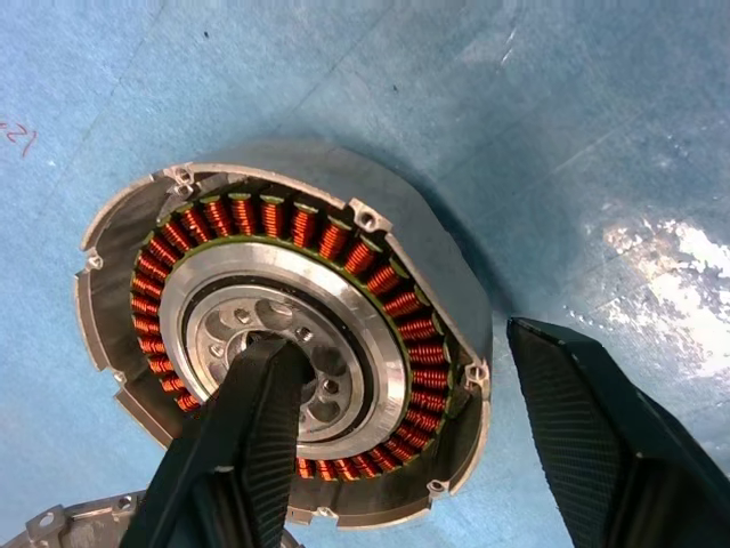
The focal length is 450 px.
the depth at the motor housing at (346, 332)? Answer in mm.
96 mm

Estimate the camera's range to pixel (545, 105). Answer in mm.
87 mm

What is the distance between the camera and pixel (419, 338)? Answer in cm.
9.4 cm

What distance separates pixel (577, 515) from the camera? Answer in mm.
76 mm

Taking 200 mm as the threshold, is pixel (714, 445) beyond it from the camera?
No

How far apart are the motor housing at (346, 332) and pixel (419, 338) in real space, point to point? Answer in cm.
1.5 cm

